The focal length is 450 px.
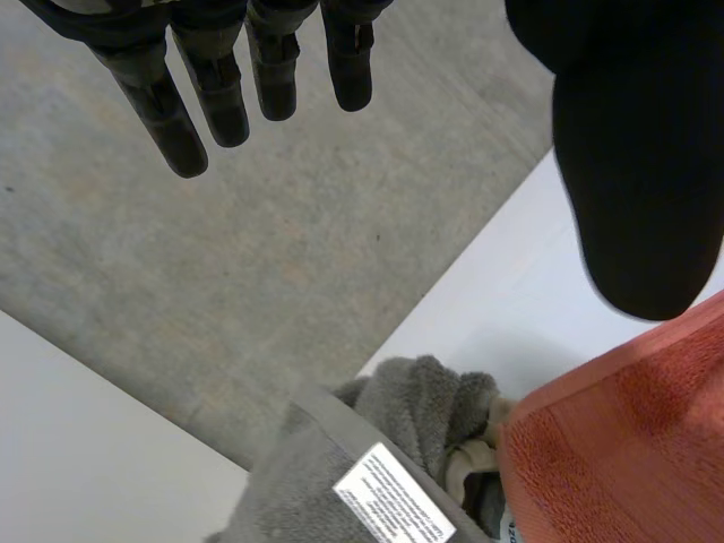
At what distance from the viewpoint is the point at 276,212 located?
1.813 ft

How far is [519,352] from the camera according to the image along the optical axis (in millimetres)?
341

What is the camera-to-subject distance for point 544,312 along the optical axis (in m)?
0.351

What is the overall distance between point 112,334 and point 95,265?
0.089 m

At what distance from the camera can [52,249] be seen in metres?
0.528

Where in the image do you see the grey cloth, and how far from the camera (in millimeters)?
[417,397], 252 millimeters

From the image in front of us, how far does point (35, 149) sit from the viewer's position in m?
0.504

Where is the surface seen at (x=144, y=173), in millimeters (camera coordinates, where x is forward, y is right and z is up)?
(524, -260, 121)

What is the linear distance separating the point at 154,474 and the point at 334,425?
38.3cm

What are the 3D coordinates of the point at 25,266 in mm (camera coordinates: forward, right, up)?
(528, -405, 11)

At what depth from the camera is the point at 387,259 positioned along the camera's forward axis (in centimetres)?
58.2

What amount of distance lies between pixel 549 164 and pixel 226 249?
416mm

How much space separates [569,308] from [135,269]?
48.6 centimetres

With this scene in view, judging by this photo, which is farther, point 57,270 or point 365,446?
point 57,270

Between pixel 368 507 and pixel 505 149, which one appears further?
pixel 505 149

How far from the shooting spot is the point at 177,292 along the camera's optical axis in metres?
0.557

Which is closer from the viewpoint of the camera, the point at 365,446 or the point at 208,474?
the point at 365,446

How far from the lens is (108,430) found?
50.7 centimetres
